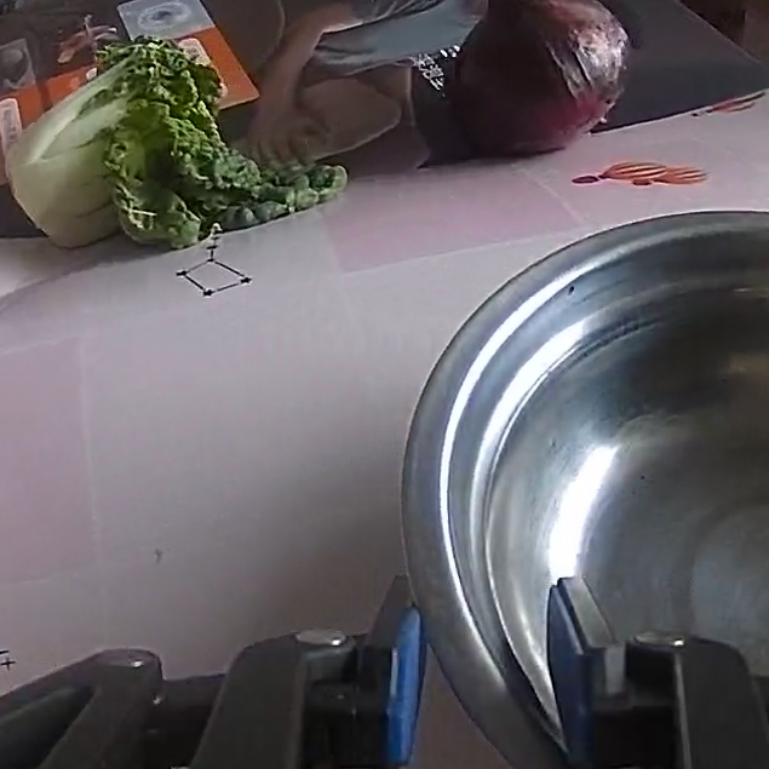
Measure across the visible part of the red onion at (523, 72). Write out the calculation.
True span ~ 8.3 cm
Edge pixels: (457, 58), (619, 93)
Apparent span = sqrt((619 - 457)**2 + (93 - 58)**2) = 166 px
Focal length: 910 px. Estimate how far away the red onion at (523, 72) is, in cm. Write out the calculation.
Distance = focal length * true span / apparent span = 910 * 8.3 / 166 = 45.5 cm
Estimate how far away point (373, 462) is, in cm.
28.9
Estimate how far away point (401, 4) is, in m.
0.57
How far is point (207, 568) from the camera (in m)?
0.26
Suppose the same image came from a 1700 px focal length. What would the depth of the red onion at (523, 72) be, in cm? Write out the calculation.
Distance = focal length * true span / apparent span = 1700 * 8.3 / 166 = 85.0 cm
